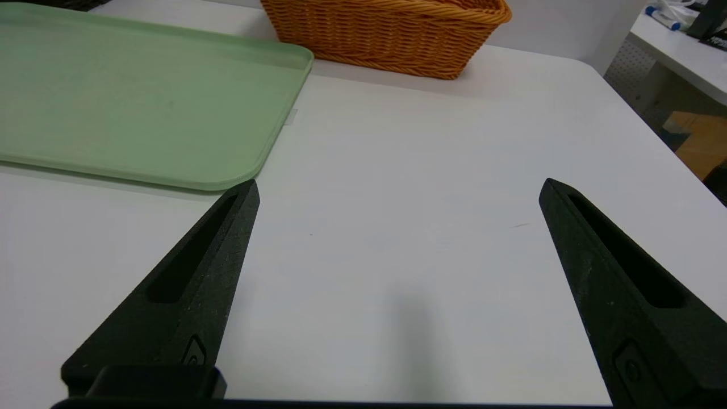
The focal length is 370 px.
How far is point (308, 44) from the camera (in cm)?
44.2
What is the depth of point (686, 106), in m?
0.816
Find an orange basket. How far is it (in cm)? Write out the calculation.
Position in the image: (417, 37)
Edge pixels: (280, 39), (485, 39)
Span in pixels = 485 - 280 = 205 px
True span ~ 23.9 cm
Distance from the camera = focal length * true span / span in pixels = 370 * 23.9 / 205 = 43.1 cm
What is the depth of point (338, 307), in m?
0.207
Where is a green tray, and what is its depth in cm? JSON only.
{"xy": [142, 101], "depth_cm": 33.2}
